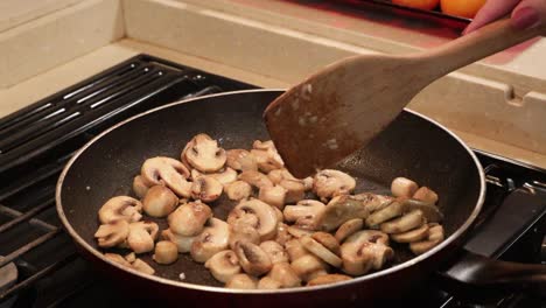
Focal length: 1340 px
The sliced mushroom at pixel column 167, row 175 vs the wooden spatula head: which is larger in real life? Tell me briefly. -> That's the wooden spatula head.
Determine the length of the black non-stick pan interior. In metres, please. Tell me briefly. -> 0.273m, roughly.
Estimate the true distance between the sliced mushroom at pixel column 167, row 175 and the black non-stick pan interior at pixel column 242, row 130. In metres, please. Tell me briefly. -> My estimate is 0.089m.
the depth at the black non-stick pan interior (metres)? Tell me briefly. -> It's 0.949m away.
